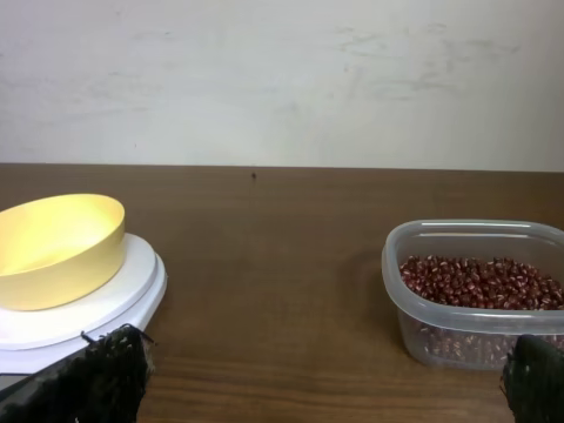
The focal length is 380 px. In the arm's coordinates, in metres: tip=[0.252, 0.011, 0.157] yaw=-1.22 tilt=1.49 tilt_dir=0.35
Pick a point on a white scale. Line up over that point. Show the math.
White scale: at (13, 341)
Spot straight below the gripper: below the image
Gap right in the image ≈ -0.231 m
Gap up in the image ≈ 0.124 m
Image right, in the arm's axes = (cos(yaw), sin(yaw)) = (cos(-1.22), sin(-1.22)) = (0.344, -0.939)
Image up, in the arm's axes = (-sin(yaw), cos(yaw)) = (0.939, 0.344)
Move = gap right × image right + gap up × image up = -0.231 × (0.344, -0.939) + 0.124 × (0.939, 0.344) = (0.037, 0.260) m
Target = tip + move = (0.252, 0.011) + (0.037, 0.260) = (0.289, 0.271) m
Length of the move = √(0.037² + 0.260²) = 0.263 m
Lined up before the move (within 0.02 m)? 0.263 ≥ 0.02, so no
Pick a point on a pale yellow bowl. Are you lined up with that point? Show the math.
Pale yellow bowl: at (42, 252)
Spot straight below the gripper: below the image
Gap right in the image ≈ -0.267 m
Gap up in the image ≈ 0.217 m
Image right, in the arm's axes = (cos(yaw), sin(yaw)) = (cos(-1.22), sin(-1.22)) = (0.344, -0.939)
Image up, in the arm's axes = (-sin(yaw), cos(yaw)) = (0.939, 0.344)
Move = gap right × image right + gap up × image up = -0.267 × (0.344, -0.939) + 0.217 × (0.939, 0.344) = (0.112, 0.325) m
Target = tip + move = (0.252, 0.011) + (0.112, 0.325) = (0.364, 0.336) m
Length of the move = √(0.112² + 0.325²) = 0.344 m
Lined up (within 0.02 m)? 0.344 ≥ 0.02, so no
